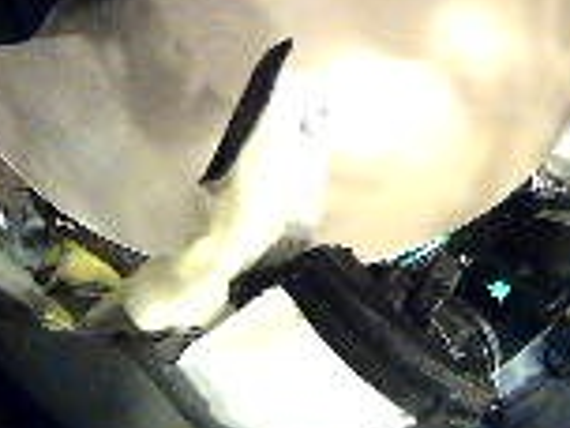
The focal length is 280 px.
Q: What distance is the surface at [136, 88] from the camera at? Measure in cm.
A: 14.6 centimeters.
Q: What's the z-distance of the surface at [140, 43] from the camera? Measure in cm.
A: 13.0 centimeters.
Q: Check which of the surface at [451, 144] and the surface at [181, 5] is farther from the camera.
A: The surface at [451, 144].
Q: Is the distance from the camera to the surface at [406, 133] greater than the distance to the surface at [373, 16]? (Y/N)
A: Y.
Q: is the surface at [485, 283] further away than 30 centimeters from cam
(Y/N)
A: Y.
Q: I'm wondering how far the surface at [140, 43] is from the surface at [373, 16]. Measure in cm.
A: 13.1 centimeters.
